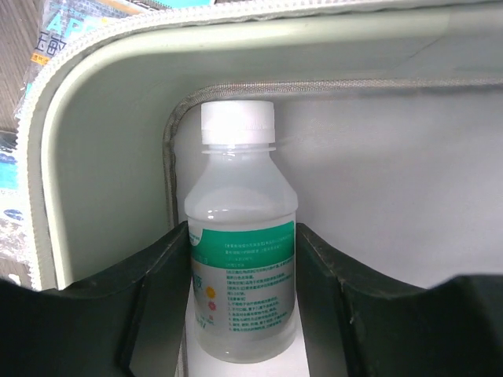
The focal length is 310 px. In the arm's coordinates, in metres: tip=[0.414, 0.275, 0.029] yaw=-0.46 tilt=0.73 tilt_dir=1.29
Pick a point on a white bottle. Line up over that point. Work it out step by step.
White bottle: at (241, 204)
Spot straight below the gripper: (242, 228)
Error right in the picture ≈ 0.005 m
Error up in the picture ≈ 0.018 m
Picture right, in the arm's axes = (cos(yaw), sin(yaw)) = (cos(-0.46), sin(-0.46)) = (0.896, -0.444)
Picture up, in the arm's axes = (-sin(yaw), cos(yaw)) = (0.444, 0.896)
Move = error right × picture right + error up × picture up = 0.005 × (0.896, -0.444) + 0.018 × (0.444, 0.896) = (0.012, 0.014) m
Target = tip + move = (0.414, 0.275) + (0.012, 0.014) = (0.426, 0.289) m
Distance to move = √(0.012² + 0.014²) = 0.018 m
Already lined up (within 0.02 m)? 0.018 < 0.02, so yes
